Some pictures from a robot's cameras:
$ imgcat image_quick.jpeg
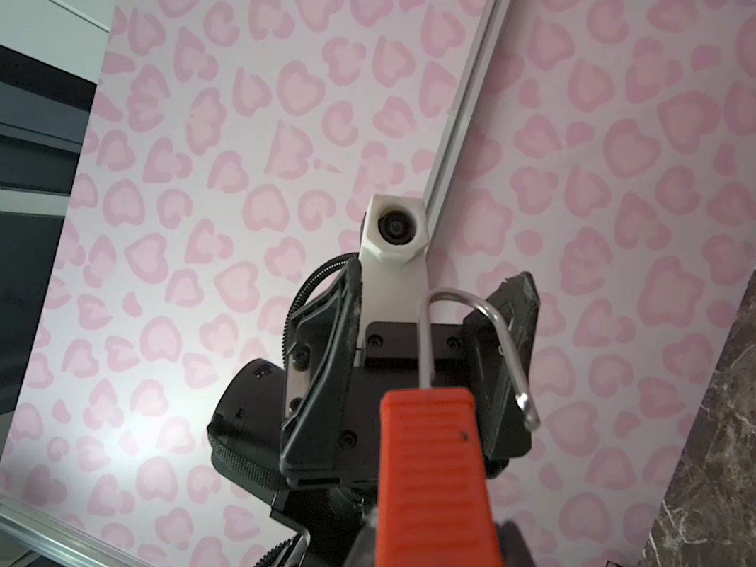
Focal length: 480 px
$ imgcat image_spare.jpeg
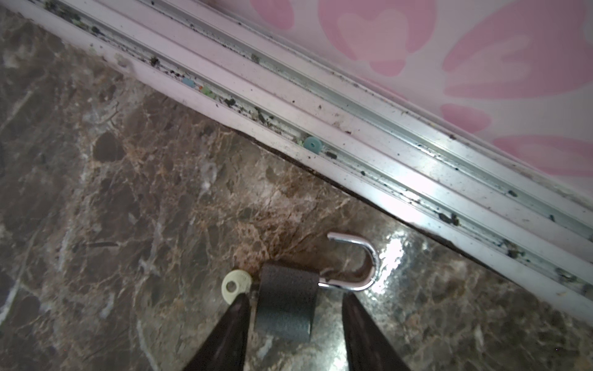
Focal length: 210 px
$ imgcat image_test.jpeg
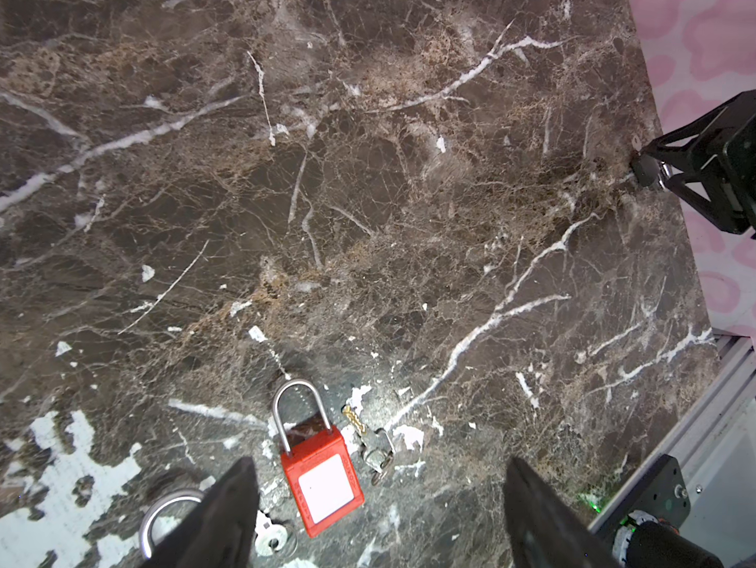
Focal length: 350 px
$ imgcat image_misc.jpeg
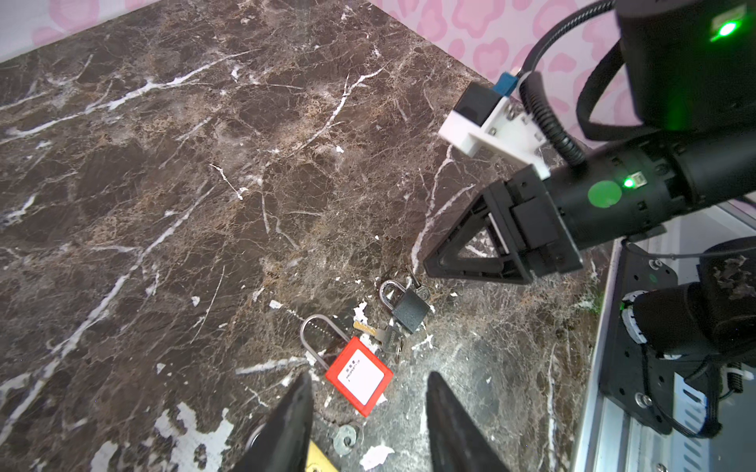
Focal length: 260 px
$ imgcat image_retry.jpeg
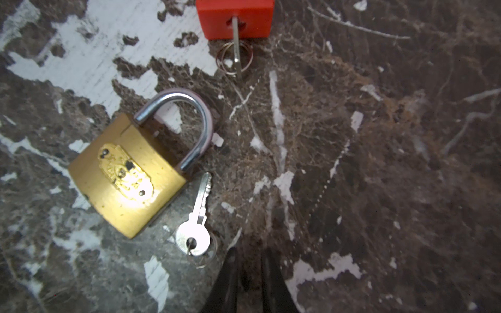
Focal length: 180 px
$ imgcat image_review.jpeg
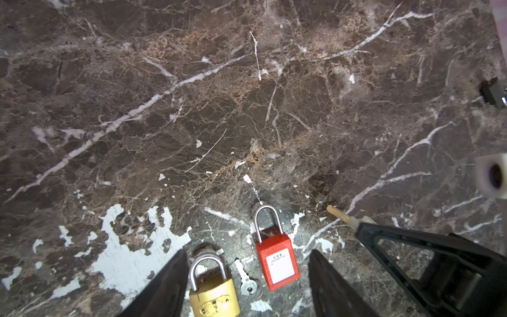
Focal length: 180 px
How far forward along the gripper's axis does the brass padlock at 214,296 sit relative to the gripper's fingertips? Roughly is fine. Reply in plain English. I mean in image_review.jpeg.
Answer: The fingertips would come level with the brass padlock at 214,296 after a forward move of 46 millimetres.
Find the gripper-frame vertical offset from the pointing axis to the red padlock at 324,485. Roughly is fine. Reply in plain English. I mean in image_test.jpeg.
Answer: The gripper-frame vertical offset from the gripper line to the red padlock at 324,485 comes out to 114 millimetres down.
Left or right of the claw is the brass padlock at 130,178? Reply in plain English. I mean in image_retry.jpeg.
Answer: Aligning the TCP with the brass padlock at 130,178 requires a shift to the left.
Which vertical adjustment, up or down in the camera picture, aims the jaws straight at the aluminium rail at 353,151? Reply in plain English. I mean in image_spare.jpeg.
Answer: For pointing at the aluminium rail at 353,151, the required shift in the wrist image is up.
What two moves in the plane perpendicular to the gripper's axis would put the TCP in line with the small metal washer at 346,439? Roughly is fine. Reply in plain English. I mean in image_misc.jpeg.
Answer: The planar move that aligns the end effector with the small metal washer at 346,439 is 15 millimetres left and 148 millimetres down.
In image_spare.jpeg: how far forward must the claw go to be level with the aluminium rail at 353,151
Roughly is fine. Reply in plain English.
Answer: Along where the gripper points, the separation between its tips and the aluminium rail at 353,151 is 59 millimetres.
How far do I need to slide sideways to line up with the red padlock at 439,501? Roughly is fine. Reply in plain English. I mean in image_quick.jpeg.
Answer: Laterally, the red padlock at 439,501 lies away from the gripper tips by 2 millimetres right.
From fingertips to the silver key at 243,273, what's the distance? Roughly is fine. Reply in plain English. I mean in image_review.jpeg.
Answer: The silver key at 243,273 is located 139 millimetres from the end effector's fingertips.
